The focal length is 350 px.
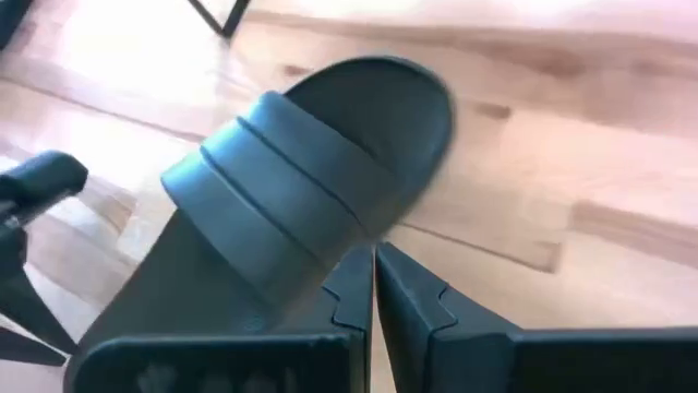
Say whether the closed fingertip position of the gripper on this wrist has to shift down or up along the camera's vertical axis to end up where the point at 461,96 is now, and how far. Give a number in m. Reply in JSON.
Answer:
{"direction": "up", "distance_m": 0.082}

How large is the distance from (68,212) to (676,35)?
44.4 cm

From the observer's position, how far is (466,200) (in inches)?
8.02

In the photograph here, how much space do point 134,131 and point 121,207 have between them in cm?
7.0

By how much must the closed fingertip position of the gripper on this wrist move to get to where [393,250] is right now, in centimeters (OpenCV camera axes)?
(0.2, -0.4, -1.3)

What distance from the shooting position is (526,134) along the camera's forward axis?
204 mm

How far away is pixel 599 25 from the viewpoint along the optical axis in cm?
21.1

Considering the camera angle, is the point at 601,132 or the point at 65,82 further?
the point at 65,82

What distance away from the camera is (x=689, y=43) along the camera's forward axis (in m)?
0.194

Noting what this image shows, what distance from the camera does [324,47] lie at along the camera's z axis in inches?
10.49

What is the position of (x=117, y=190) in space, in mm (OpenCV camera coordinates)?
(-188, -5, 285)

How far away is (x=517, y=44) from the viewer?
0.222 meters

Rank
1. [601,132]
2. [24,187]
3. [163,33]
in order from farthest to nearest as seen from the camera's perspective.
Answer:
[163,33] > [24,187] > [601,132]

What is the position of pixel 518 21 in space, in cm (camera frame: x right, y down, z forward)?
(11.1, -11.4, 22.7)

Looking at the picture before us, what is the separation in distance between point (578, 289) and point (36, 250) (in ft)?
1.294

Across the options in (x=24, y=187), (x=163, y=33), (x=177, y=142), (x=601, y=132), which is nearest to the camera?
(x=601, y=132)

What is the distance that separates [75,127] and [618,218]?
0.431 m

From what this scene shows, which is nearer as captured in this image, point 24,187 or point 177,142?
point 24,187

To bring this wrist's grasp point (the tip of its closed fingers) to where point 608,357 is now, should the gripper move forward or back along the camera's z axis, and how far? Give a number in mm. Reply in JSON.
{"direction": "back", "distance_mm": 75}

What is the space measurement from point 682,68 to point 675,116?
29 mm

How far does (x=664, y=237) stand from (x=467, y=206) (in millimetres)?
94

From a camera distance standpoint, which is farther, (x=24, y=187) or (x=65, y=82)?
(x=65, y=82)

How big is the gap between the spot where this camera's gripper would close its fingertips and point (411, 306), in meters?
0.040

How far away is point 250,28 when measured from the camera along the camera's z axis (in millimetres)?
299

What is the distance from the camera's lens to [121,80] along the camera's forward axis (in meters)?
0.330

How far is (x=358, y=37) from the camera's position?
0.260m

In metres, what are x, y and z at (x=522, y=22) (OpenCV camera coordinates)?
(0.113, -0.113, 0.226)
